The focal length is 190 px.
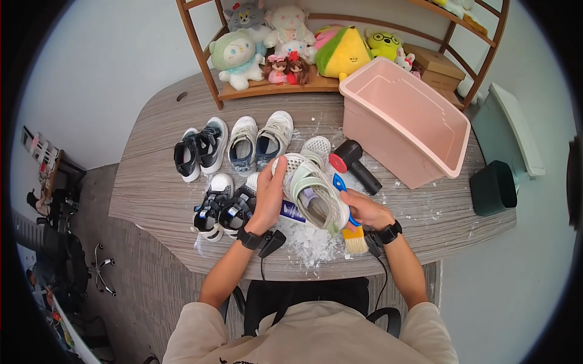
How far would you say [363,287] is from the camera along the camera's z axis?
1.899 feet

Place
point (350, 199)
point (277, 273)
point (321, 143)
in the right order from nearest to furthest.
point (350, 199)
point (277, 273)
point (321, 143)

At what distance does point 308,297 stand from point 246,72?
73.8 cm

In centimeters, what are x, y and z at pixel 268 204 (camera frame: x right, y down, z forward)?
(-5.3, 4.0, 33.8)

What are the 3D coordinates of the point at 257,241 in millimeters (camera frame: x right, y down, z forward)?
(-79, 117, 353)

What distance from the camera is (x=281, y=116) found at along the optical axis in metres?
0.50

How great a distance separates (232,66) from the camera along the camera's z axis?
1.559 feet

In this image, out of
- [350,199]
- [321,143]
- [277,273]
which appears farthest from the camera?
[321,143]

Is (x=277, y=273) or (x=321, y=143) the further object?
(x=321, y=143)

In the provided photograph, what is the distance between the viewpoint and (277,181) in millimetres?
337

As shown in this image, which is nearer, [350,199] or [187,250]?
[350,199]

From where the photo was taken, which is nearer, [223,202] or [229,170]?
[223,202]

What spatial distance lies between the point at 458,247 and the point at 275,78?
2.586 feet

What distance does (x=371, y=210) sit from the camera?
0.33 meters

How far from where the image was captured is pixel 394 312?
0.47m

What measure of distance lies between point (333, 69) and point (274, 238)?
1.650 feet

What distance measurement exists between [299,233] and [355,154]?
9.33 inches

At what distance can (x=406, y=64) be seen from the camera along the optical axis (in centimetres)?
45.6

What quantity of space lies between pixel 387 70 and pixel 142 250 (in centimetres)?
199.1

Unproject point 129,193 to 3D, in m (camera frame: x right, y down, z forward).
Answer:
(-0.635, 0.039, 0.494)

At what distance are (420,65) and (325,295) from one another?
865mm

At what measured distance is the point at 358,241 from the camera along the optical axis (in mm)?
355

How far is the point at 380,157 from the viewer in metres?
0.47
